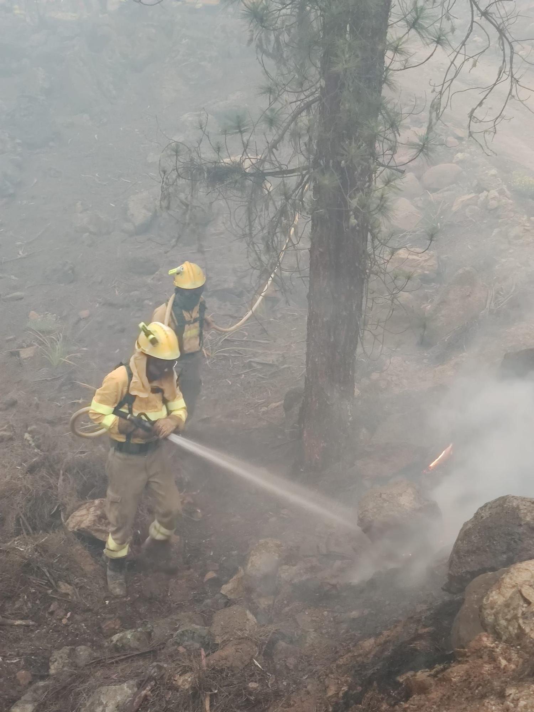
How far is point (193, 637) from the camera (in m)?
3.408
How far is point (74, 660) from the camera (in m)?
3.270
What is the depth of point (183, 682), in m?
2.902
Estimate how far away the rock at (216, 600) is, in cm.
411.3
